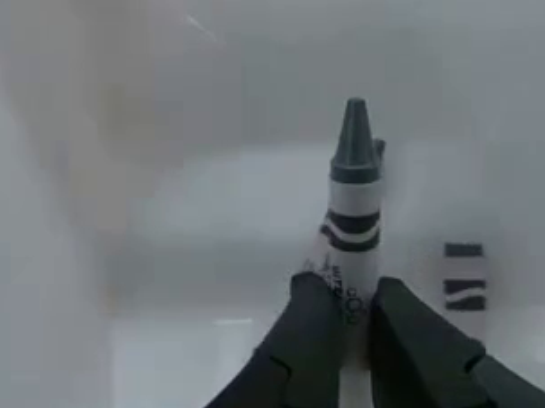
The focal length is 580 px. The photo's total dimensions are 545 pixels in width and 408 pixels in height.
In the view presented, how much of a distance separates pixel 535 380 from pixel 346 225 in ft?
0.205

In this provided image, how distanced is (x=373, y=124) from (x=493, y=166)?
0.094 ft

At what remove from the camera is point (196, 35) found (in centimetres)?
15.0

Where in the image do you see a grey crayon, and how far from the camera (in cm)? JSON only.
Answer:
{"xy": [351, 171], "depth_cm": 8.8}

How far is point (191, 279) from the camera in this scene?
0.477 ft

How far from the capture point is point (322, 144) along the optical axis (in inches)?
5.41

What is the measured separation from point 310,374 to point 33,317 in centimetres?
8.3

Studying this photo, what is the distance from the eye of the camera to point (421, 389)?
6.6 centimetres

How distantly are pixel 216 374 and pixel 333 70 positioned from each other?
0.078 meters

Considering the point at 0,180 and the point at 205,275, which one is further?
the point at 205,275

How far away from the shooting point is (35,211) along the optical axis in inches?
5.19

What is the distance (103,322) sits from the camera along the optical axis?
0.148 m

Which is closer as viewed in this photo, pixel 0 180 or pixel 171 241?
pixel 0 180

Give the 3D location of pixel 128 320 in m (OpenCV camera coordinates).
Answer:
(-0.036, 0.029, 0.149)

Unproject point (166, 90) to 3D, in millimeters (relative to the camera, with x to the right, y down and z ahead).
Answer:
(-27, -29, 151)

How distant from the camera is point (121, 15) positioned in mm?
156

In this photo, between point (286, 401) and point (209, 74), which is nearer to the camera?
point (286, 401)

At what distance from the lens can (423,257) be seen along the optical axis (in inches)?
5.08
